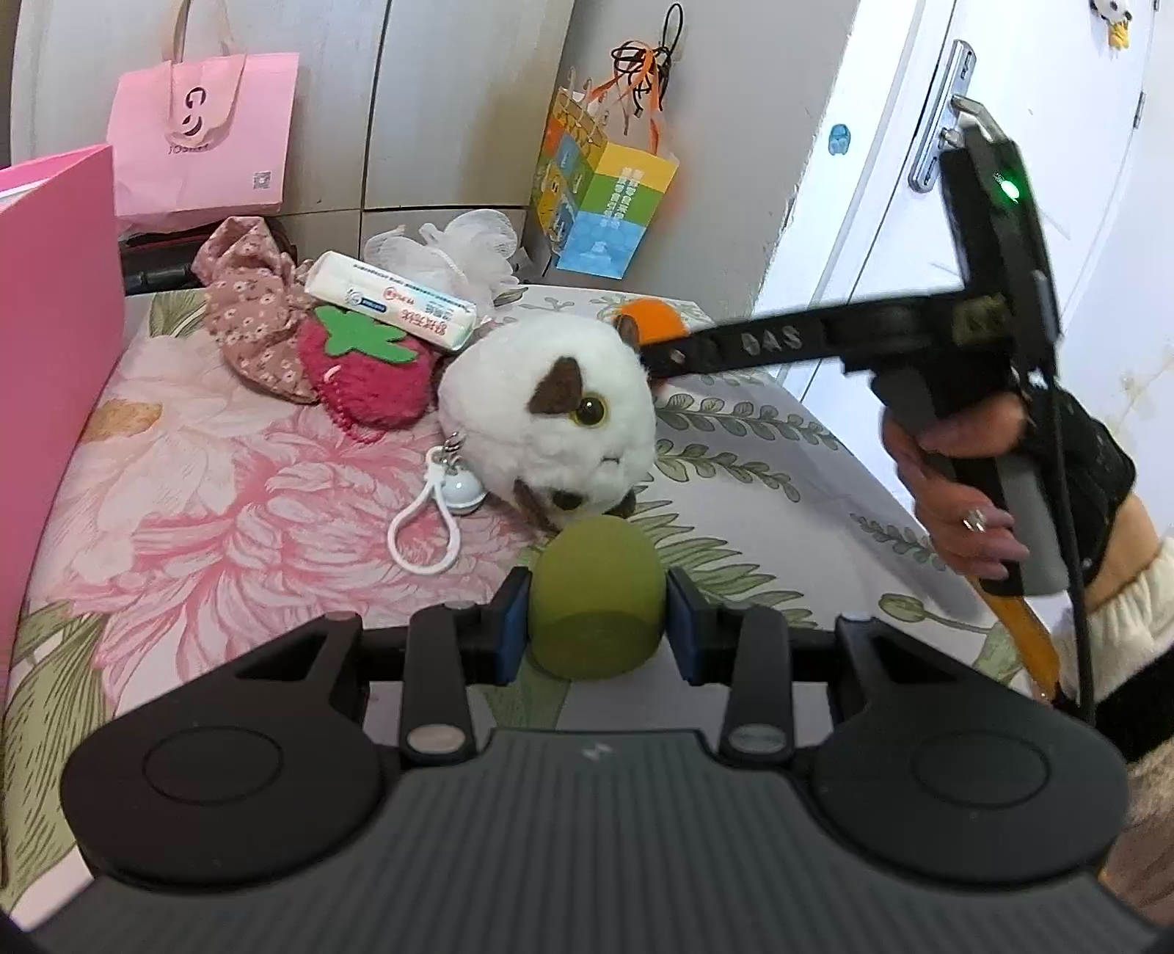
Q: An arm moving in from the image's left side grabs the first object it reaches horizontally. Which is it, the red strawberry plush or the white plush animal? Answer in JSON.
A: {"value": "the red strawberry plush"}
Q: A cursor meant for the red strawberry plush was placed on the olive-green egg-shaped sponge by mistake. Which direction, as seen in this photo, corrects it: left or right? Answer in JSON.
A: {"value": "left"}
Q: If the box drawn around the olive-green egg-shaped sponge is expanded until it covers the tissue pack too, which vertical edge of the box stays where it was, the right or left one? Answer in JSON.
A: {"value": "right"}
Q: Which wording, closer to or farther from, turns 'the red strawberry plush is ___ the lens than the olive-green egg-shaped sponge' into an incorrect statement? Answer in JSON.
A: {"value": "closer to"}
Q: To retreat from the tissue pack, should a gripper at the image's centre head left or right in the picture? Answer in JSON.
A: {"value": "right"}
